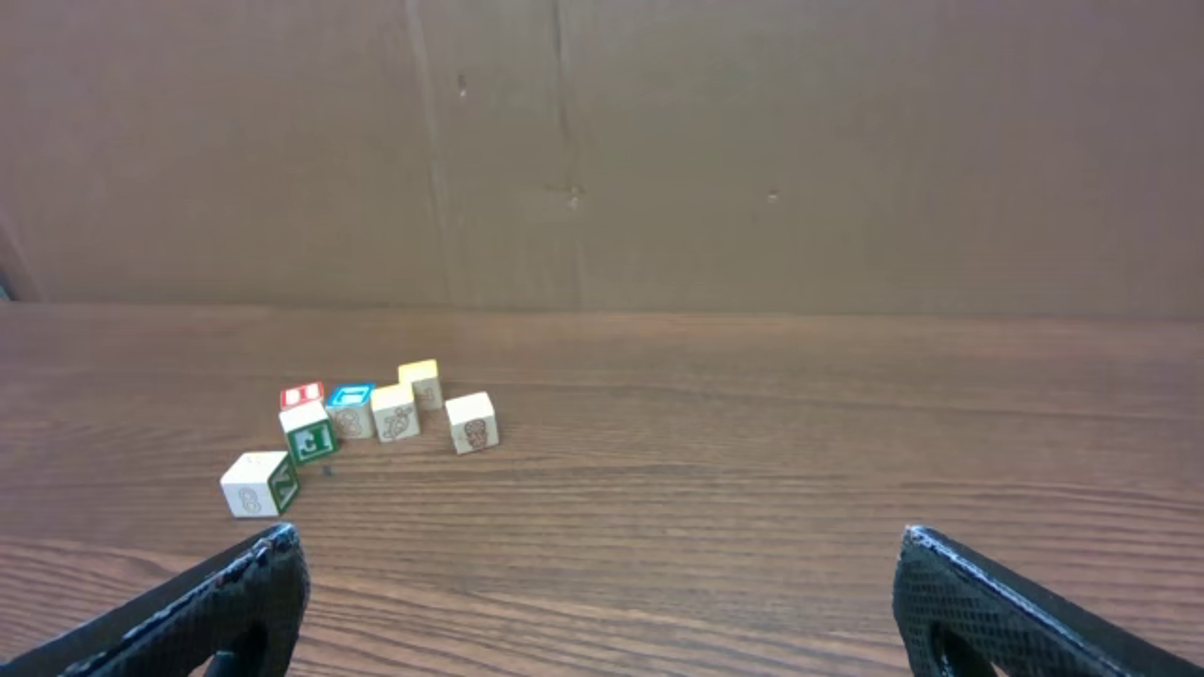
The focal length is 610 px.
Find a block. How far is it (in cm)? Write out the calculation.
Location: (260, 486)
Edge pixels: (259, 452), (259, 516)
Span in the image = 516 − 452 = 64 px
True span ≈ 4.0 cm
Distance from the camera = focal length × true span / span in the image = 610 × 4.0 / 64 = 38.1 cm
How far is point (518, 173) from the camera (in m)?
0.610
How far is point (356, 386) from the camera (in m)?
0.470
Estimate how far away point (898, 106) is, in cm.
51.7
